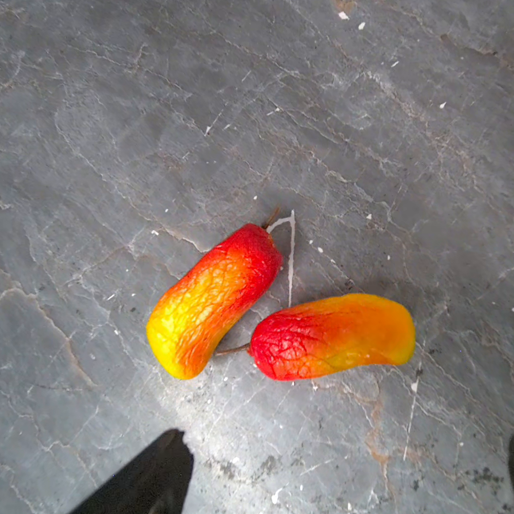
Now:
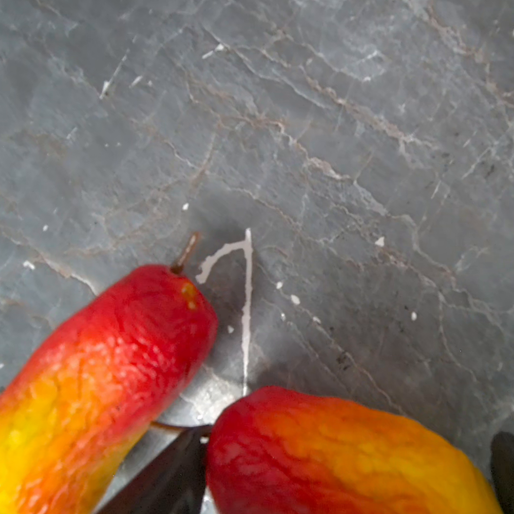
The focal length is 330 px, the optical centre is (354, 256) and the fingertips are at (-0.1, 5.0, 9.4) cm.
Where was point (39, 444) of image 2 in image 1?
[193, 313]
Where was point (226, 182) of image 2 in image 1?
[280, 184]
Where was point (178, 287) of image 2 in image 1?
[263, 233]
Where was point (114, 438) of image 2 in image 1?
[229, 313]
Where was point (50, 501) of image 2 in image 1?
[192, 349]
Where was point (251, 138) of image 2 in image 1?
[295, 159]
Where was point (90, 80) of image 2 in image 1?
[199, 126]
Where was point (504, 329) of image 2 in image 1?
[438, 263]
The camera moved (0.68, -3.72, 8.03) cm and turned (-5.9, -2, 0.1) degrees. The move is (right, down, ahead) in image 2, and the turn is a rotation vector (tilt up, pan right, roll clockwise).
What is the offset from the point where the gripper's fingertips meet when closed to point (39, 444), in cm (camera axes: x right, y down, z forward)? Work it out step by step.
Same point in image 1: (193, 313)
Lens distortion: small
Corrected for the turn = (193, 313) rotated by (5.9, 2, -0.1) degrees = (209, 278)
Parallax in x = 209 − 39 = 170 px
Pixels from centre = 209 − 354 = -145 px
Depth = (focal length × move right − pixels from centre × move ahead) ÷ parallax = (330 × 0.68 − (-145) × 8.03) ÷ 170 = (224.4 − (-1164.35)) ÷ 170 = 1388.75 ÷ 170 = 8.2 cm
Right of the camera ≈ -7.9 cm
Down from the camera ≈ 4.3 cm
Offset = (right, down, depth) − fingertips = (-7.9, 4.3, 8.2) − (-0.1, 5.0, 9.4) = (-7.8, -0.7, -1.2) cm
If I closed now, would that point be between the fingertips? no
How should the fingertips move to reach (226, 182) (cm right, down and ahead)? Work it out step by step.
Same point in image 1: (280, 184)
Lens distortion: small
Corrected for the turn = (280, 184) rotated by (5.9, 2, -0.1) degrees = (290, 148)
Parallax in x = 290 − 226 = 64 px
Pixels from centre = 290 − 354 = -64 px
Depth = (focal length × move right − pixels from centre × move ahead) ÷ parallax = (330 × 0.68 − (-64) × 8.03) ÷ 64 = (224.4 − (-513.92)) ÷ 64 = 738.32 ÷ 64 = 11.5 cm
Right of the camera ≈ -4.5 cm
Down from the camera ≈ -2.4 cm
Offset = (right, down, depth) − fingertips = (-4.5, -2.4, 11.5) − (-0.1, 5.0, 9.4) = (-4.4, -7.4, 2.1) cm
If I closed now, would that point be between the fingertips? no
